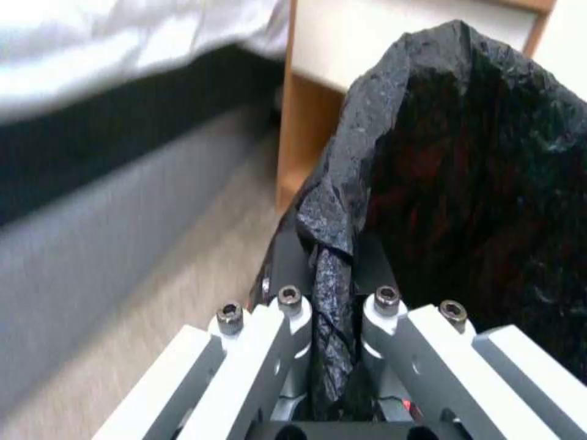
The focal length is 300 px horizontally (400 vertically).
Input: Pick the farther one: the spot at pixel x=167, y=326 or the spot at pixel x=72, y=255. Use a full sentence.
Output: Looking at the spot at pixel x=167, y=326 and the spot at pixel x=72, y=255, the one further back is the spot at pixel x=167, y=326.
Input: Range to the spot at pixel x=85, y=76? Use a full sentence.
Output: Measured from the camera, the spot at pixel x=85, y=76 is 0.331 m away.
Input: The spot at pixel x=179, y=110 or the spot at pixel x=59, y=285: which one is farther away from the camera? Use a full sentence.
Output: In terms of distance to the camera, between the spot at pixel x=179, y=110 and the spot at pixel x=59, y=285 the larger belongs to the spot at pixel x=179, y=110.
